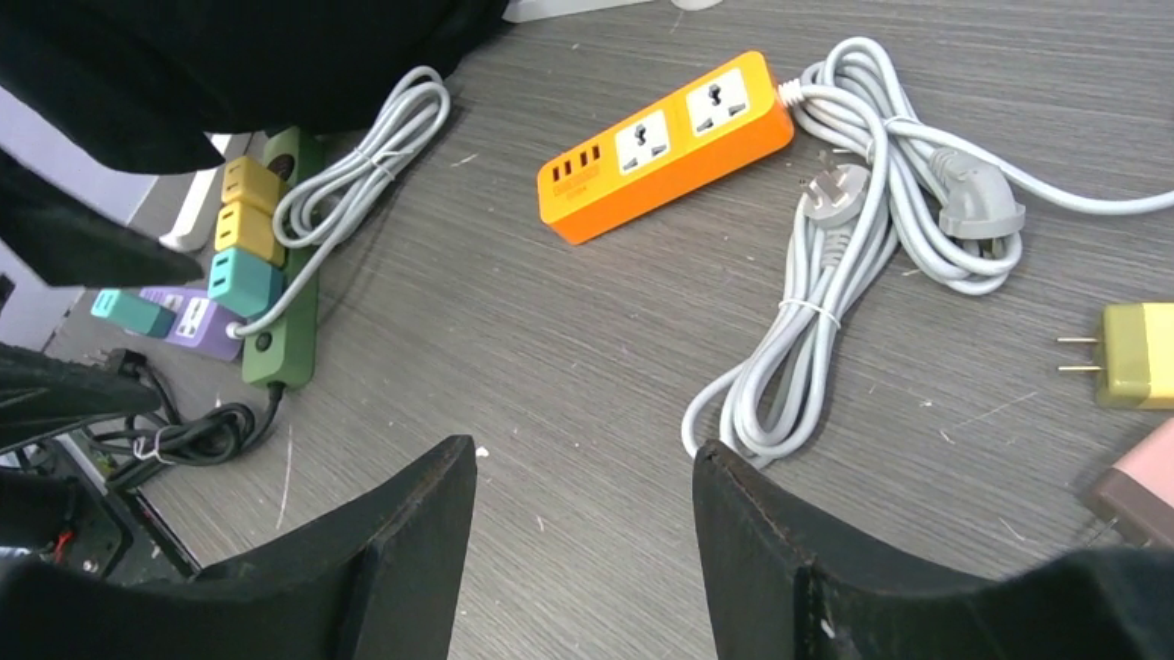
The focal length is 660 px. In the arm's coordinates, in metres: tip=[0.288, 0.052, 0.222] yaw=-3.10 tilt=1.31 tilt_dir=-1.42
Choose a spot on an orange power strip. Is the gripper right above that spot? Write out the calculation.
Orange power strip: at (715, 124)
Where the gripper would land: (752, 561)
Gap right in the image ~ 0.014 m, after correcting for the viewing angle (in raw pixels, the point is left of the landing spot)
Gap up in the image ~ 0.229 m
Image right, in the arm's axes = (cos(yaw), sin(yaw)) = (cos(-3.10), sin(-3.10)) = (-0.999, -0.042)
Image up, in the arm's axes = (-sin(yaw), cos(yaw)) = (0.042, -0.999)
Move = gap right * image right + gap up * image up = 0.014 * (-0.999, -0.042) + 0.229 * (0.042, -0.999) = (-0.004, -0.229) m
Goal = tip + move = (0.288, 0.052) + (-0.004, -0.229) = (0.284, -0.177) m
Length of the move = sqrt((-0.004)**2 + (-0.229)**2) = 0.229 m
Lined up (within 0.02 m)? 0.229 >= 0.02, so no
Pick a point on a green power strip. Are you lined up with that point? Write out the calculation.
Green power strip: at (282, 344)
Where the gripper would land: (752, 561)
Gap right in the image ~ -0.330 m
Gap up in the image ~ 0.174 m
Image right, in the arm's axes = (cos(yaw), sin(yaw)) = (cos(-3.10), sin(-3.10)) = (-0.999, -0.042)
Image up, in the arm's axes = (-sin(yaw), cos(yaw)) = (0.042, -0.999)
Move = gap right * image right + gap up * image up = -0.330 * (-0.999, -0.042) + 0.174 * (0.042, -0.999) = (0.337, -0.160) m
Goal = tip + move = (0.288, 0.052) + (0.337, -0.160) = (0.625, -0.108) m
Length of the move = sqrt(0.337**2 + (-0.160)**2) = 0.373 m
Lined up (within 0.02 m)? 0.373 >= 0.02, so no
